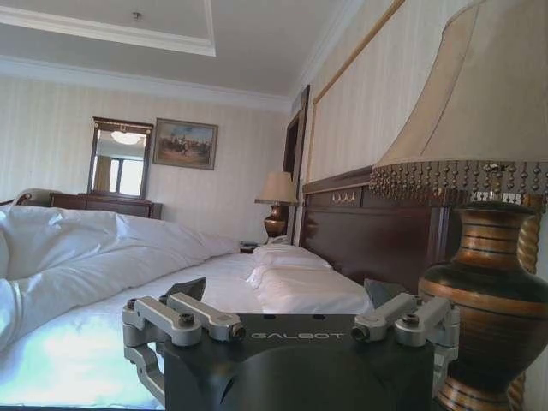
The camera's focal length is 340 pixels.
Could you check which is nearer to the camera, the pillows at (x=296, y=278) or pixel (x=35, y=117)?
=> the pillows at (x=296, y=278)
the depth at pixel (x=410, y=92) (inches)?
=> 53.1 inches
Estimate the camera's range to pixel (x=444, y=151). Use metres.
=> 0.481 metres
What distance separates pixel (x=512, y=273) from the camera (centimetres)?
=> 52.8 centimetres
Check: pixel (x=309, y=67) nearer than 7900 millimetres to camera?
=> yes
